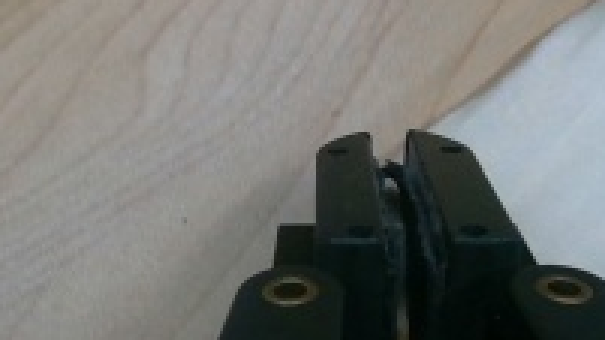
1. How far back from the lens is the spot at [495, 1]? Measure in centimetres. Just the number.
13.6
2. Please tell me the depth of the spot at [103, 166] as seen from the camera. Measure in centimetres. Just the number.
12.1
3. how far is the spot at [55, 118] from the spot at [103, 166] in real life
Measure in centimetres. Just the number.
1.4
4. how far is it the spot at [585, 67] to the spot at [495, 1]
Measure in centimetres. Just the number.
2.3
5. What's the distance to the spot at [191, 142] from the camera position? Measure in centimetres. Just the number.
12.3
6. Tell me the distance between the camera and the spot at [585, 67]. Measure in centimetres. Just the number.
13.1
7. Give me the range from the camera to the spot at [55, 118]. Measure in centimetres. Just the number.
12.5
